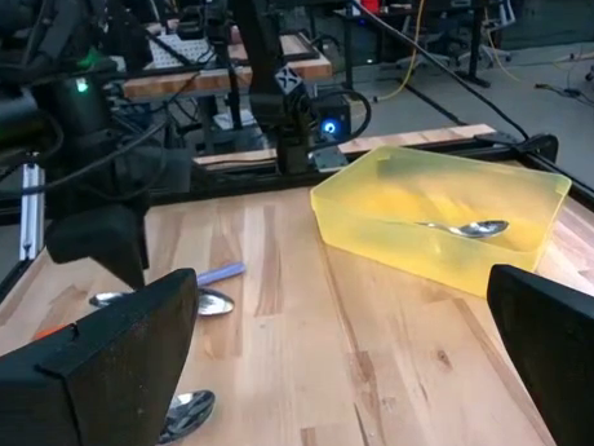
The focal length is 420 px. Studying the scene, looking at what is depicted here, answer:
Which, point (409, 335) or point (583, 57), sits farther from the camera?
point (583, 57)

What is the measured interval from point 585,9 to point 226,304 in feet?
20.372

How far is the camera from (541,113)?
11.157 feet

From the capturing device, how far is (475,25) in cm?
434.9

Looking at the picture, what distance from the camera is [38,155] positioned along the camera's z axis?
33.0cm

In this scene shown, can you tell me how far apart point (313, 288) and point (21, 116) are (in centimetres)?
29.7

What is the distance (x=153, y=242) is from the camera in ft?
1.871

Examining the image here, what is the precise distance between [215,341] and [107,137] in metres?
0.204

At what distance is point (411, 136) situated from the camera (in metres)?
0.818

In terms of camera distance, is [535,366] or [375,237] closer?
[535,366]

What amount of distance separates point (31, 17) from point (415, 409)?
401 mm

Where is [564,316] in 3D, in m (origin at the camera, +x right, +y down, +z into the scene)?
(0.051, 0.018, 0.078)

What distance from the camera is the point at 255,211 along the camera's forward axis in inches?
24.20

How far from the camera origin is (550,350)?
0.083 meters

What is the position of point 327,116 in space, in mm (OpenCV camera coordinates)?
(48, -166, 660)

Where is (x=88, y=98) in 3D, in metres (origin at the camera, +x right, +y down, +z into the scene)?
(-0.166, -0.099, 0.342)

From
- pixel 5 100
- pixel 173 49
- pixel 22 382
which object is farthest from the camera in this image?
pixel 173 49

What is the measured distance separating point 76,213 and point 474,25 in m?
4.974

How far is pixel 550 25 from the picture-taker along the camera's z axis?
488.9cm

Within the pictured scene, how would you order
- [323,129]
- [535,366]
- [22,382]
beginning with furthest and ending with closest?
[323,129] > [535,366] > [22,382]

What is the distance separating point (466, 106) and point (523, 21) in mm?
2150

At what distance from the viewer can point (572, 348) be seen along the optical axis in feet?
0.251

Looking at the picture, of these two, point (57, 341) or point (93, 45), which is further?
point (93, 45)
